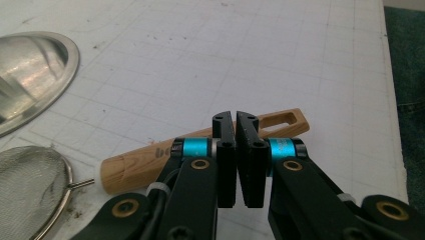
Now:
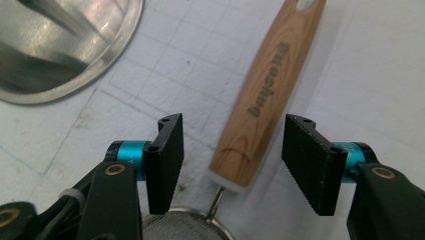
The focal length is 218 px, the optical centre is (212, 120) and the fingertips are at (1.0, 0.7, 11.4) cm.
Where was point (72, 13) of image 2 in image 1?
[9, 81]
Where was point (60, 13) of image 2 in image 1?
out of view
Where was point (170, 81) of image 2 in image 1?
[86, 125]
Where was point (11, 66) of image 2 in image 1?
out of view
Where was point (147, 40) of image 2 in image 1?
[73, 97]
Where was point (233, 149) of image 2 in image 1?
[123, 160]
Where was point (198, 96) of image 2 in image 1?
[108, 134]
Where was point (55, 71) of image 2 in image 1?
out of view
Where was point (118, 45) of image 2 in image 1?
[43, 102]
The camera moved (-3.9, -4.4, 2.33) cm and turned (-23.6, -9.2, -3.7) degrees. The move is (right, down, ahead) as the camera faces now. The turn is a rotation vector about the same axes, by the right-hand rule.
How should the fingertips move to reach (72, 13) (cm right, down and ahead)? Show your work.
Same point in image 1: (9, 81)
Lens distortion: small
Corrected for the turn = (9, 81) rotated by (23.6, 9.2, 3.7) degrees = (44, -26)
Shift in y = -26 - 13 = -39 px
Pixels from centre = -26 - 120 = -146 px
Depth = (focal length * move down - pixels from centre * move ahead) / shift = (218 * (-4.4) - (-146) * 2.33) / (-39) = (-959.2 - (-340.18)) / (-39) = -619.02 / (-39) = 15.9 cm
Right of the camera = (x - centre x) * depth / focal length = (72 - 212) * 15.9 / 218 = -10.2 cm
Down from the camera = (y - centre y) * depth / focal length = (13 - 120) * 15.9 / 218 = -7.8 cm
Offset = (right, down, depth) - fingertips = (-10.2, -7.8, 15.9) - (1.0, 0.7, 11.4) = (-11.2, -8.5, 4.5) cm
Would closing now pinch that exact spot? no
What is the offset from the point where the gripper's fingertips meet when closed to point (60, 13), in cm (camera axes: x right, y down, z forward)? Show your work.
Same point in image 1: out of view, so can't triangulate
Depth: about 15.8 cm
Right of the camera = (x - centre x) * depth / focal length = (60 - 212) * 15.8 / 218 = -11.0 cm
Down from the camera = (y - centre y) * depth / focal length = (13 - 120) * 15.8 / 218 = -7.8 cm
Offset = (right, down, depth) - fingertips = (-11.0, -7.8, 15.8) - (1.0, 0.7, 11.4) = (-12.0, -8.5, 4.4) cm
Would closing now pinch that exact spot? no
